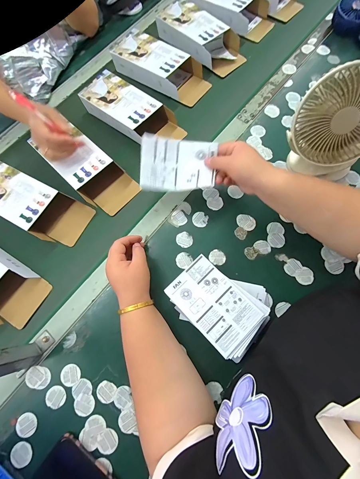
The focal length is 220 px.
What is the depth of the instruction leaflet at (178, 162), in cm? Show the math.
Opposite edges: (140, 152), (217, 152)
Physical size ≈ 13.9 cm
Size in pixels = 217 − 140 = 77 px
Distance from the camera = focal length × physical size / size in pixels = 220 × 13.9 / 77 = 39.7 cm
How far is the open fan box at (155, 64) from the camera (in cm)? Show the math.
Opposite edges: (115, 45), (207, 91)
Physical size ≈ 25.3 cm
Size in pixels = √((207 − 115)² + (91 − 45)²) = 103 px
Distance from the camera = focal length × physical size / size in pixels = 220 × 25.3 / 103 = 54.0 cm
